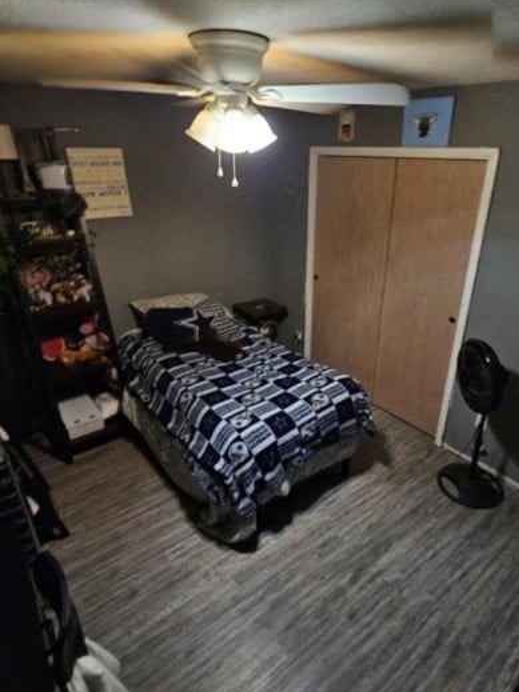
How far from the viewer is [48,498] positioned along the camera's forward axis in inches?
94.9

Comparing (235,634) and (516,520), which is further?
(516,520)

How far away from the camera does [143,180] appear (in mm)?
3146

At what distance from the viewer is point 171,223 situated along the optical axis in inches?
133

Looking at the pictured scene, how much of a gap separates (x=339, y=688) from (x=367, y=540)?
2.39 ft

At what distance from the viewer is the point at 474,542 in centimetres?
221

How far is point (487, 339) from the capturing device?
2.45 m

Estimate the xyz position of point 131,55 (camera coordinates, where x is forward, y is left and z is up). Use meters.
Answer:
(1.58, 0.47, 1.10)

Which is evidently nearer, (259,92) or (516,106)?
(259,92)

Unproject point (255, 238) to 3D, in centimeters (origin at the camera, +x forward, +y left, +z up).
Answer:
(382, 2, 101)

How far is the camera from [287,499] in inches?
100

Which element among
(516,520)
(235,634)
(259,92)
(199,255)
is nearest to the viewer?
(259,92)

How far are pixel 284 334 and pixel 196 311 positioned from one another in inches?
45.4

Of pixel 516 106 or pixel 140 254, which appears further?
pixel 140 254

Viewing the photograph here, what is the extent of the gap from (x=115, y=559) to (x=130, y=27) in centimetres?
230

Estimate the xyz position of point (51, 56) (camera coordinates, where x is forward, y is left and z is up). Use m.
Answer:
(1.66, 0.80, 1.13)

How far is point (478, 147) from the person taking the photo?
2227mm

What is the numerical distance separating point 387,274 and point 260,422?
5.06 ft

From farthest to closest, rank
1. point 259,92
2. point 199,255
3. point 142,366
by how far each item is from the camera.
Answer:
point 199,255 → point 142,366 → point 259,92

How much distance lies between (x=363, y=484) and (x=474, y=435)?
0.83 meters

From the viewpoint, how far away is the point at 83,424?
295 cm

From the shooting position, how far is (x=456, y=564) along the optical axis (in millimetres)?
2095

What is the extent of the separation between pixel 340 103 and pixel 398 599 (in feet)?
7.44
